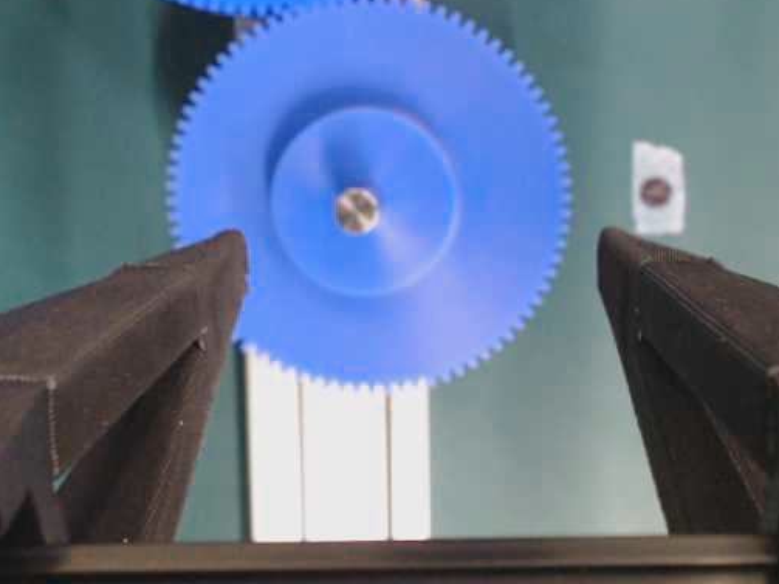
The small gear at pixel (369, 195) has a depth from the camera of 25.7 centimetres.
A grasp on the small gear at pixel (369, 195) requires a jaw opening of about 11.5 centimetres.
